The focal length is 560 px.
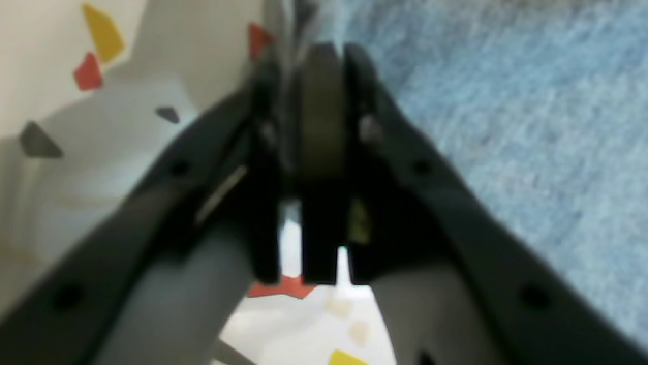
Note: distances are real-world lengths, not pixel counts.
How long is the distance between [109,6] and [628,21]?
0.421 feet

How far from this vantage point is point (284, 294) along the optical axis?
15.1 cm

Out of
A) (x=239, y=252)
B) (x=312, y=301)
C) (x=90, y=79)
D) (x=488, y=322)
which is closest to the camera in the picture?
(x=488, y=322)

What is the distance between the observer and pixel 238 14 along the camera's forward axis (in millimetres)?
129

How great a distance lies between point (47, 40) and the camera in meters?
0.121

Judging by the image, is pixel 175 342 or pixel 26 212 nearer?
pixel 175 342

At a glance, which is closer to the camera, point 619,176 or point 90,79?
point 90,79

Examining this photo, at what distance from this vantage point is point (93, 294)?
0.067 m

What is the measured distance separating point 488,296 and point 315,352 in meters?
0.097

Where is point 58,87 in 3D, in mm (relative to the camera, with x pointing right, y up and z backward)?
(-61, 22, -125)

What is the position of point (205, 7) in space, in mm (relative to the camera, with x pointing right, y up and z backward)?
(-28, 41, -128)

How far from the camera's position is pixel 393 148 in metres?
0.093

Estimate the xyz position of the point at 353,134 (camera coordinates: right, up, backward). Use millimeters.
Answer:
(5, 9, -101)

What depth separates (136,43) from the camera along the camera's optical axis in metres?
0.126

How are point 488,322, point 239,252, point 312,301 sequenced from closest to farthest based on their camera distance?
1. point 488,322
2. point 239,252
3. point 312,301

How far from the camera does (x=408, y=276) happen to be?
3.50 inches

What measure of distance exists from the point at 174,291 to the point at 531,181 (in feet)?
0.347

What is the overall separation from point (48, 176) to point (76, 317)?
75mm

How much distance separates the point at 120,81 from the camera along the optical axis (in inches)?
5.04

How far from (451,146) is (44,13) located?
0.101 meters

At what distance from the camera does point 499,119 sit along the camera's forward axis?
145 millimetres
